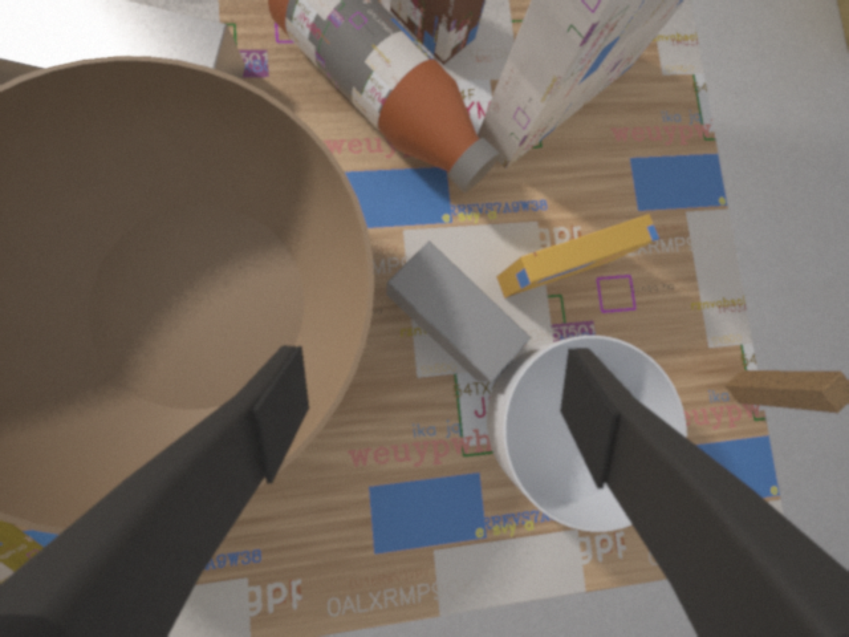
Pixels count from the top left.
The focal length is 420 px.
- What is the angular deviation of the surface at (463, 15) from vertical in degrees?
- 0 degrees
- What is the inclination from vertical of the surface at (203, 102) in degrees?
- 17 degrees
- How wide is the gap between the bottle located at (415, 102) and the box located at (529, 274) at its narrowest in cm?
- 5.3 cm
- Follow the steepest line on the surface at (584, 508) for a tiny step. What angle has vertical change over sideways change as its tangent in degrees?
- 87 degrees
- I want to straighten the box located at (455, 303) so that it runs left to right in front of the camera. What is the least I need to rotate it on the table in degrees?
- 43 degrees
